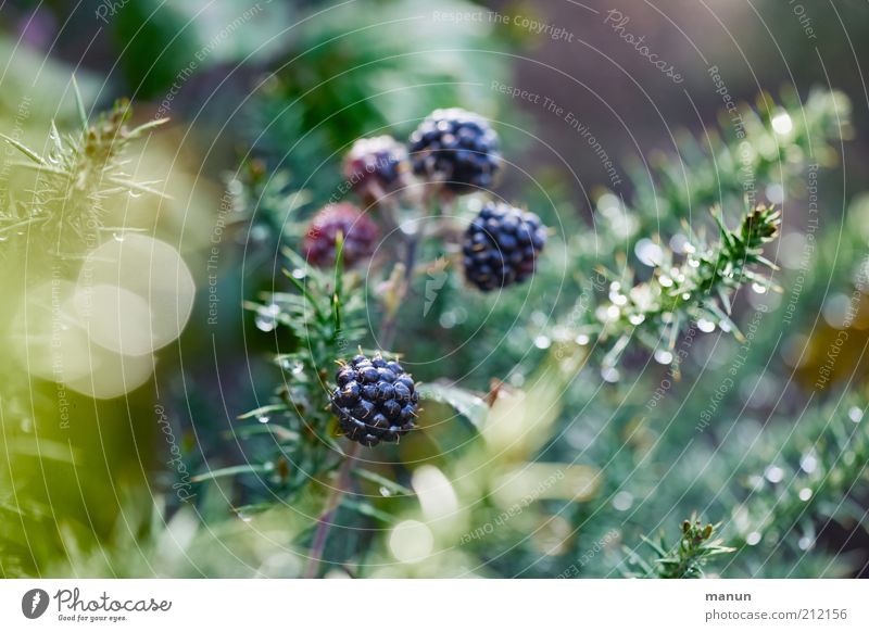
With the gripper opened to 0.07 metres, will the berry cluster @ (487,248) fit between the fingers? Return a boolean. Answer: True
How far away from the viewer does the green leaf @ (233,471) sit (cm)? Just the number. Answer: 19
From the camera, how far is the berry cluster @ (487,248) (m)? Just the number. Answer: 0.20
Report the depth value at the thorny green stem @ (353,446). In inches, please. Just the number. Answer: 8
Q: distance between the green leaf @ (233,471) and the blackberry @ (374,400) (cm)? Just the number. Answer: 3
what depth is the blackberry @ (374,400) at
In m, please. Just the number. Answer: 0.18
